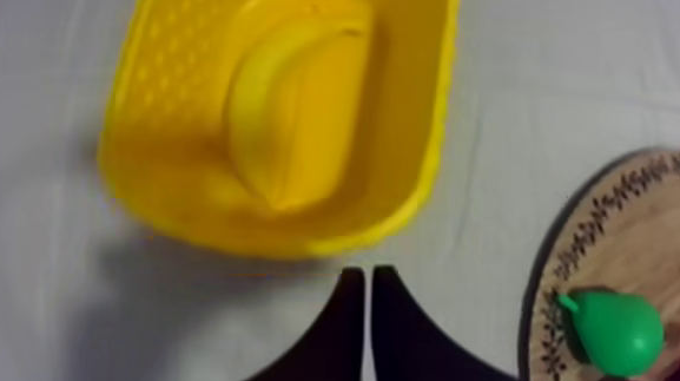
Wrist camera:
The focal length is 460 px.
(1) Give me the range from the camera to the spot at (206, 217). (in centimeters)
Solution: Approximately 25.6 cm.
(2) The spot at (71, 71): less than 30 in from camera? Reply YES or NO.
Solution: YES.
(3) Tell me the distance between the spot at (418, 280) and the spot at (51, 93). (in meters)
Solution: Approximately 0.358 m.
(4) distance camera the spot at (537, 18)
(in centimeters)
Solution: Roughly 36.5 cm.
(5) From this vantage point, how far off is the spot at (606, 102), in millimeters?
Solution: Its depth is about 359 mm.
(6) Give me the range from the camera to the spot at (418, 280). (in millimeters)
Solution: About 341 mm.
